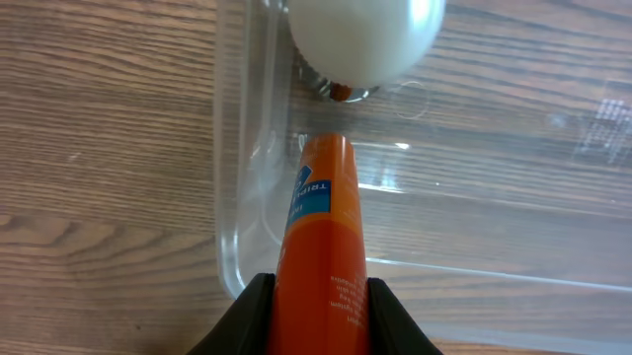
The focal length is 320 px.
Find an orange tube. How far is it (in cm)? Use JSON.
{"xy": [319, 304], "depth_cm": 7.3}
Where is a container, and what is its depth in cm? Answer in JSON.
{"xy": [490, 136], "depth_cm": 18.4}
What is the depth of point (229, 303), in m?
0.237
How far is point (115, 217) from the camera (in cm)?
21.0
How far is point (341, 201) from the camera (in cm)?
10.8
